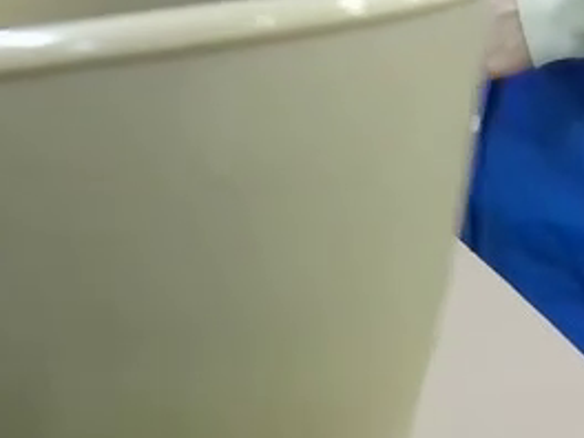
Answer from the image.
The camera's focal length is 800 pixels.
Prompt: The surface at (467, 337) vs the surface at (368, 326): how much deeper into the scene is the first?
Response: Behind the surface at (368, 326), at a greater camera distance, sits the surface at (467, 337), by 0.224m.

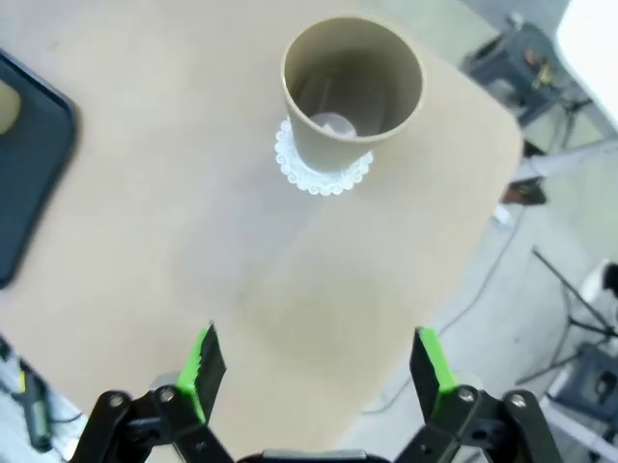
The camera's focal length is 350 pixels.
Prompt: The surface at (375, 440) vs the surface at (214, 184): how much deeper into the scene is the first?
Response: Behind the surface at (214, 184), at a greater camera distance, sits the surface at (375, 440), by 0.914m.

